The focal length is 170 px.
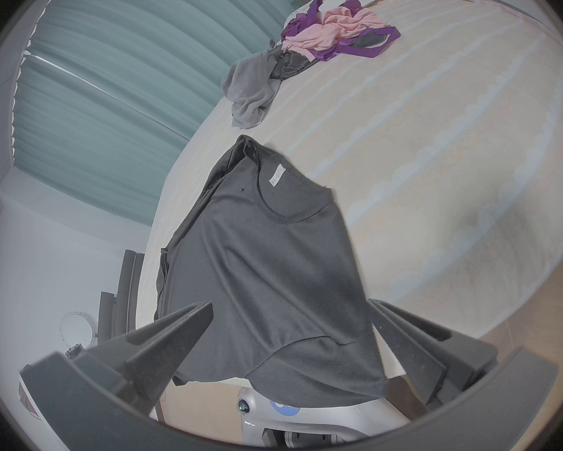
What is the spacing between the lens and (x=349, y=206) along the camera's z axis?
0.514ft

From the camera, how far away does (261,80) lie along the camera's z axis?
34.6 cm

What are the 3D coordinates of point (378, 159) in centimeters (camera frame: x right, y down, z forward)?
(9.8, -6.6, 14.8)

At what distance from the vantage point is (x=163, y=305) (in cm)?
40.9

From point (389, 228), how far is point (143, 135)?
204.0 centimetres

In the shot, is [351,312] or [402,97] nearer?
[351,312]

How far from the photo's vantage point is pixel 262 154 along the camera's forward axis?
10.81 inches

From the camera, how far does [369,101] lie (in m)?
0.17

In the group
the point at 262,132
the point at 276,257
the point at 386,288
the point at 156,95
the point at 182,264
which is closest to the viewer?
the point at 386,288

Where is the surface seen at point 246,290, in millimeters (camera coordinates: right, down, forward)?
(-46, 85, 210)

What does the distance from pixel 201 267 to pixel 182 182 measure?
56.6 cm

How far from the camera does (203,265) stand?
0.31m

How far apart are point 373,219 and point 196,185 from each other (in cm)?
53.4

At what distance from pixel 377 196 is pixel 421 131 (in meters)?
0.09

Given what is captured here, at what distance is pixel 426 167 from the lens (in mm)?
115

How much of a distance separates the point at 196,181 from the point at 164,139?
140.7 centimetres

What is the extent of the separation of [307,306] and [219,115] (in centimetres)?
94.8

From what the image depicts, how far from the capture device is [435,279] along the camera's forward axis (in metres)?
0.09

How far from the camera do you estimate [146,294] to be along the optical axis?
615 millimetres

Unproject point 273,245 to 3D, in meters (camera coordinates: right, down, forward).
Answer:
(-0.009, 0.025, 0.203)

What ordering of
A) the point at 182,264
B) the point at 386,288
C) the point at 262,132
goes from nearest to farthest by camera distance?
1. the point at 386,288
2. the point at 262,132
3. the point at 182,264

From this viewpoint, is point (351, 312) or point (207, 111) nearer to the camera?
point (351, 312)

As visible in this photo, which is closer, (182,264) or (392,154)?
(392,154)
